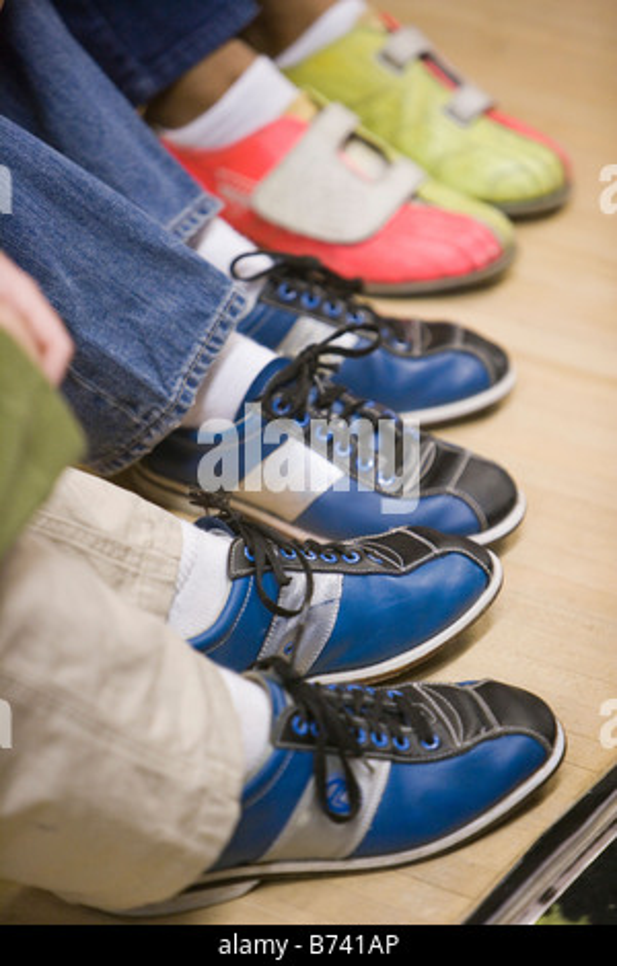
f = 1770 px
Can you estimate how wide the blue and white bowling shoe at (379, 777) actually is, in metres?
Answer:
Approx. 0.108 m
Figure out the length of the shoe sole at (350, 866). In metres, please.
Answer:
Approx. 0.266 m
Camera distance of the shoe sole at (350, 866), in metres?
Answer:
Approx. 1.045 m
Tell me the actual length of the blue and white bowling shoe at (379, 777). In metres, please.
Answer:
Approx. 0.262 m
